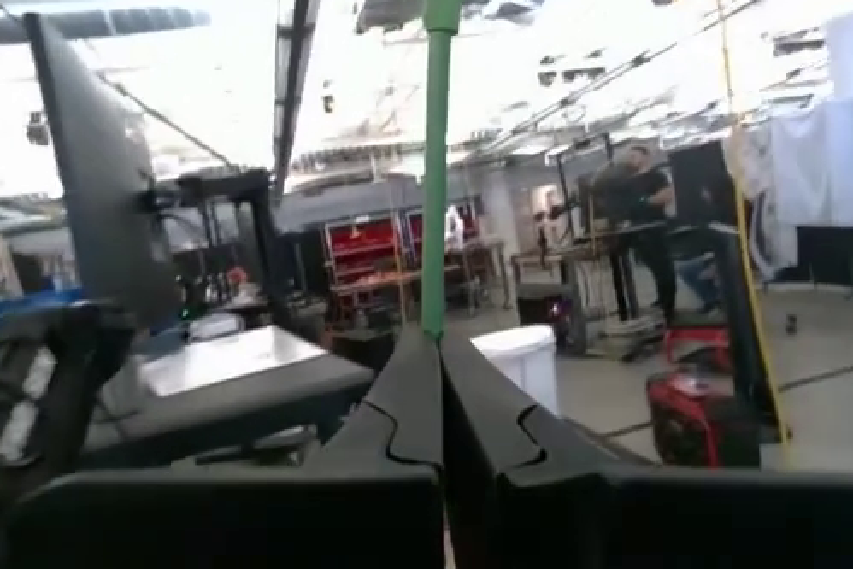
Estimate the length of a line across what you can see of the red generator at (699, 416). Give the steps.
Physical size ≈ 41.6 cm
Edge pixels: (650, 416), (751, 416)
Size in the image = 751 − 650 = 101 px
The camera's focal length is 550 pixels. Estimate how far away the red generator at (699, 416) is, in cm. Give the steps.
Distance from the camera = focal length × physical size / size in the image = 550 × 41.6 / 101 = 226.5 cm
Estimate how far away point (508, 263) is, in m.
5.162
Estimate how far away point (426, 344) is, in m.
0.098
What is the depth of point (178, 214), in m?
1.104
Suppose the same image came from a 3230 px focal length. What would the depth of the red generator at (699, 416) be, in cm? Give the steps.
Distance from the camera = focal length × physical size / size in the image = 3230 × 41.6 / 101 = 1330.4 cm
